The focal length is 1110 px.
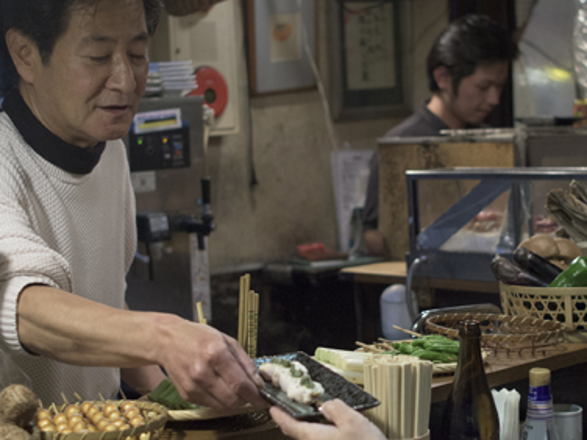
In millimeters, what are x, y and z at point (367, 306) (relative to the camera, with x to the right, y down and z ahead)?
(381, 444, 5660)

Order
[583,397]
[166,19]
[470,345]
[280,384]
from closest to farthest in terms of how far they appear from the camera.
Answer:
[280,384], [470,345], [583,397], [166,19]

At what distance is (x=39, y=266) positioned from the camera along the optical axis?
213 centimetres

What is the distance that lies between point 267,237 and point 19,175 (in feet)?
14.6

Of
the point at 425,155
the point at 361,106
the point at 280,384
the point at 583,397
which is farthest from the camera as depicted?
the point at 361,106

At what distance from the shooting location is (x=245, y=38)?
6604 mm

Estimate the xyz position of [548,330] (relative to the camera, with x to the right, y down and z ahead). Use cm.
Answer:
(59, 26, 254)

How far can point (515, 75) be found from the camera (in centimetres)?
771

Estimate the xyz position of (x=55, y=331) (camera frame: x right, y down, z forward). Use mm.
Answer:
(-425, 200, 2022)

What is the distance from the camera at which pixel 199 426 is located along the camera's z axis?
194cm

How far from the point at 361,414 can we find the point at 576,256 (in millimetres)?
1190

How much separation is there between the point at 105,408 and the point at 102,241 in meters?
0.82

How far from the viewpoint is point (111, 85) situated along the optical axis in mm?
2412

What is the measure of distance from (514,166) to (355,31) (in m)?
2.91

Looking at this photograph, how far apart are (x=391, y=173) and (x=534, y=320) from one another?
2.52 m

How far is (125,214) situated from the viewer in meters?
2.83

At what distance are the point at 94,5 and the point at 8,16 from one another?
244 mm

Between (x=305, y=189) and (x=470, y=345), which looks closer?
(x=470, y=345)

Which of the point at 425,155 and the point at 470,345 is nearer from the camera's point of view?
the point at 470,345

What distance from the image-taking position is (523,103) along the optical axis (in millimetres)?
7803

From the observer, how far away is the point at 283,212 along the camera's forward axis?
22.7ft

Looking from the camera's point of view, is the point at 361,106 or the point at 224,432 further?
the point at 361,106

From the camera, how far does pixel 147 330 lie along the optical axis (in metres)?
1.89
